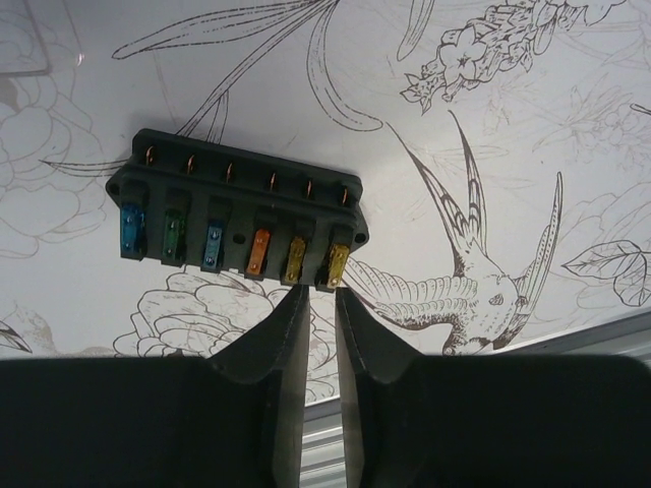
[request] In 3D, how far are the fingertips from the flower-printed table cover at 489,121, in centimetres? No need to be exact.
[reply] Roughly 10 cm
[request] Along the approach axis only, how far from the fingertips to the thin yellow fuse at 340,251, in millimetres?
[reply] Roughly 18 mm
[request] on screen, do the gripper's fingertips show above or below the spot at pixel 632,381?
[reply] Above
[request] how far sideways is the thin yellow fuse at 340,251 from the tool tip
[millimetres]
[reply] Right: 12 mm
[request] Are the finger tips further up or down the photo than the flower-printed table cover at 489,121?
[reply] Down
